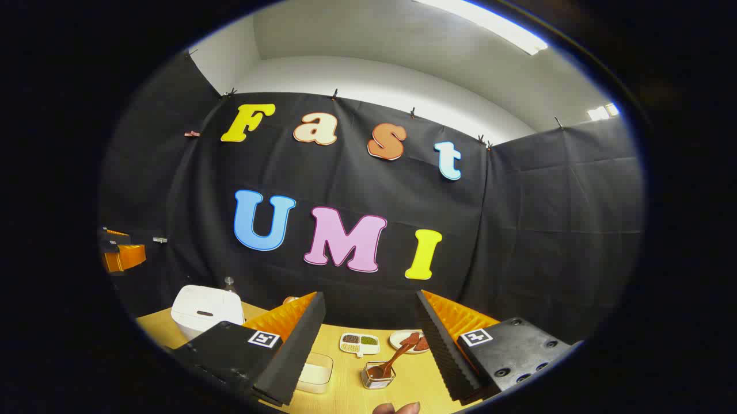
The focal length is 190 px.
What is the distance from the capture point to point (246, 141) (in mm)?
773

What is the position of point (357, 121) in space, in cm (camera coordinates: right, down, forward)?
(-7.1, -60.2, 97.3)

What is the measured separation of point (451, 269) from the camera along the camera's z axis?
0.91m

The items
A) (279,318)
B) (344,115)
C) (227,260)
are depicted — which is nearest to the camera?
(279,318)

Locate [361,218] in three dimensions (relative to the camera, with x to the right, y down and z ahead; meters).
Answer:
(-0.038, 0.042, 0.870)

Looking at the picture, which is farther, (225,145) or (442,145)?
(442,145)

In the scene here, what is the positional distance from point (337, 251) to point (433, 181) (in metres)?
0.66

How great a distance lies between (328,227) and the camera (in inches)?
33.11

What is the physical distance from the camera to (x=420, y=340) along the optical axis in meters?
0.56

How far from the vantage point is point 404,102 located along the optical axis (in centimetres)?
124.4

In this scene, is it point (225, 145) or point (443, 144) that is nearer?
point (225, 145)

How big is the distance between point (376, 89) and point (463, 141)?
799 mm

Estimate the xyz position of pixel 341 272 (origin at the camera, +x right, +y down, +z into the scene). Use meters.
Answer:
(-0.136, 0.328, 0.822)

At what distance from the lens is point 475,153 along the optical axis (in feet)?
3.60

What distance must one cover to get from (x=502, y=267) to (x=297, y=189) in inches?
45.85

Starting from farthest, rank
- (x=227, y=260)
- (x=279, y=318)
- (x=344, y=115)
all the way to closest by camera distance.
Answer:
(x=344, y=115) → (x=227, y=260) → (x=279, y=318)

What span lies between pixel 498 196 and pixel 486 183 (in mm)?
160

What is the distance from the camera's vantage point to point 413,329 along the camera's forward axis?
0.82 metres

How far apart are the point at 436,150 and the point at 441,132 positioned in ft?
0.64

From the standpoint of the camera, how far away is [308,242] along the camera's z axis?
0.82 m

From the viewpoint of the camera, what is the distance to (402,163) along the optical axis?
97.2 centimetres

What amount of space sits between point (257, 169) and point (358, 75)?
45.02 inches
